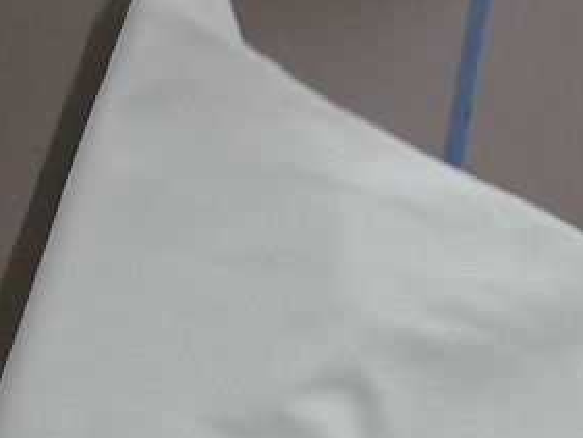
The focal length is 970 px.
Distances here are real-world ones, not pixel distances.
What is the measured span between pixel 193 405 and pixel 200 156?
0.082m

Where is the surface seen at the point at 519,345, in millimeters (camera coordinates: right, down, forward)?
(92, 51, 392)

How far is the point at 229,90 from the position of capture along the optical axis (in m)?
0.333

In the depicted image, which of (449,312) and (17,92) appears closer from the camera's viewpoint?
(17,92)

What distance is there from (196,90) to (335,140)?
59 mm

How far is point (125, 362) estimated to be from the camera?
0.950 feet

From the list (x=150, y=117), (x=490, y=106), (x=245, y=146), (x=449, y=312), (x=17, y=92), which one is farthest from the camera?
(x=490, y=106)

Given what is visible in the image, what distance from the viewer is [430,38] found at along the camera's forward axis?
397 millimetres

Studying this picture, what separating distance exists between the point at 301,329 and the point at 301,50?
10.2 cm

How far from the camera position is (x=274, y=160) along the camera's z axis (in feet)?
1.109

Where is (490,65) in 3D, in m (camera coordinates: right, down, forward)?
(0.084, -0.065, 0.414)

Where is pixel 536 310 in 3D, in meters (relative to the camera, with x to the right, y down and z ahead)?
(0.101, 0.038, 0.402)

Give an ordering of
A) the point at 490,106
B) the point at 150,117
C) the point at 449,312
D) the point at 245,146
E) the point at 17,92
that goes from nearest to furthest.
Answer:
the point at 17,92 → the point at 150,117 → the point at 245,146 → the point at 449,312 → the point at 490,106

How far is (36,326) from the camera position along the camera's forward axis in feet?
0.902

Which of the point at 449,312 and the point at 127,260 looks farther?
the point at 449,312

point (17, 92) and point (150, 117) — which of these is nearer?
point (17, 92)

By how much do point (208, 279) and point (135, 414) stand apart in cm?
5.1

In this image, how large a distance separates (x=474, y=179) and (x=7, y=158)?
0.633 feet

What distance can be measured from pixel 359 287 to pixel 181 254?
0.074 meters

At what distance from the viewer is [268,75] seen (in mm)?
343

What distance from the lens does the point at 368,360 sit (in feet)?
1.133

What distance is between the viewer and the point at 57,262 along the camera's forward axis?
0.282 metres

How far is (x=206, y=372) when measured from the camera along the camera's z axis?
30.6 cm
